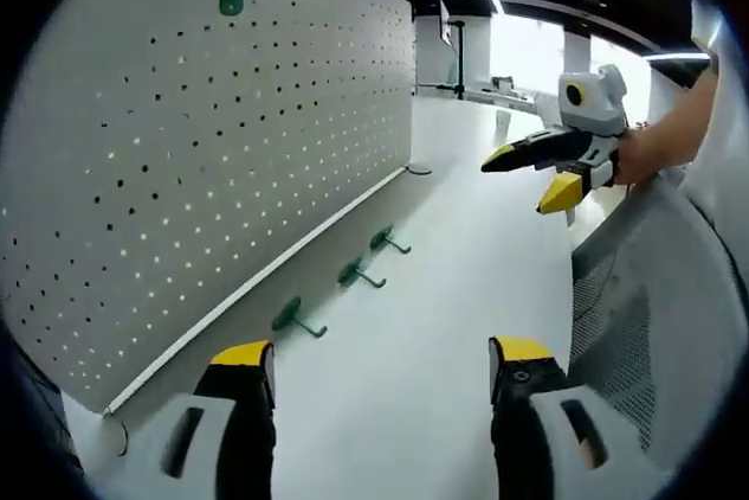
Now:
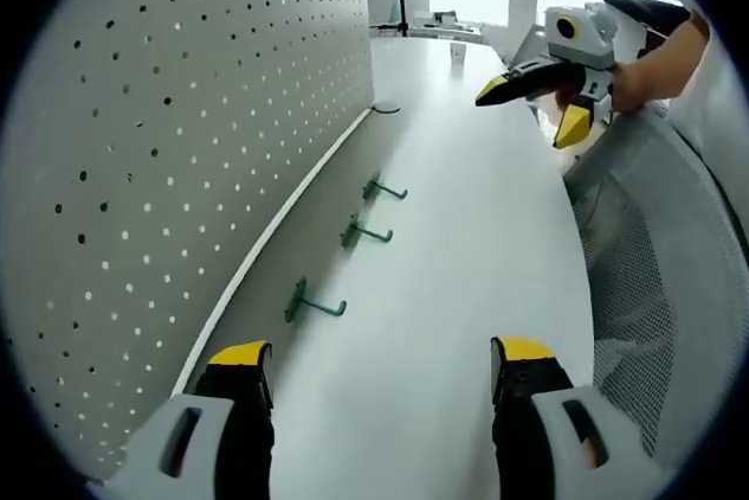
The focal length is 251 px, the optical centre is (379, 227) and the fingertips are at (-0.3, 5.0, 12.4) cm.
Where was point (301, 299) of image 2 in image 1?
[292, 316]
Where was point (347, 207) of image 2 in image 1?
[355, 251]
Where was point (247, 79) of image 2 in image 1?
[288, 127]
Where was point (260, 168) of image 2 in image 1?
[287, 203]
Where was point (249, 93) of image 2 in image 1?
[287, 138]
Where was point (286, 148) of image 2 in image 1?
[314, 191]
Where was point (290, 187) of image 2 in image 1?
[311, 225]
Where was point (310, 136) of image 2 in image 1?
[338, 185]
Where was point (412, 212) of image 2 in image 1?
[412, 266]
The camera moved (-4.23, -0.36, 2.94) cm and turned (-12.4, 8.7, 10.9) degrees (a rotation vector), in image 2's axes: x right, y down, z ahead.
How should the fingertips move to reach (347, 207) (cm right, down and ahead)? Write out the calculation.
Match in image 1: (355, 251)
Lens distortion: small
Without the rotation = (355, 251) rotated by (12.4, -8.7, -10.9) degrees = (316, 205)
Parallax in x = 316 - 347 = -31 px
Pixels from centre = 316 - 379 = -63 px
Depth = (focal length × move right - pixels from centre × move ahead) / parallax = (251 × (-4.23) - (-63) × 2.94) / (-31) = (-1061.73 - (-185.22)) / (-31) = -876.51 / (-31) = 28.3 cm
Right of the camera = (x - centre x) × depth / focal length = (347 - 379) × 28.3 / 251 = -3.6 cm
Down from the camera = (y - centre y) × depth / focal length = (207 - 227) × 28.3 / 251 = -2.3 cm
From the fingertips = (right, down, depth) - fingertips = (-3.6, -2.3, 28.3) - (-0.3, 5.0, 12.4) = (-3.3, -7.3, 15.9) cm
Would closing now pinch that exact spot? no
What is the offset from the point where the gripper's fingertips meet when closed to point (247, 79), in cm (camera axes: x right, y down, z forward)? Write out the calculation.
Match in image 1: (288, 127)
Lens distortion: too large to triangulate
Depth by eye ≈ 17.3 cm
Right of the camera ≈ -11.8 cm
Down from the camera ≈ -13.1 cm
From the fingertips = (right, down, depth) - fingertips = (-11.8, -13.1, 17.3) - (-0.3, 5.0, 12.4) = (-11.5, -18.1, 4.9) cm
Would closing now pinch that exact spot? no
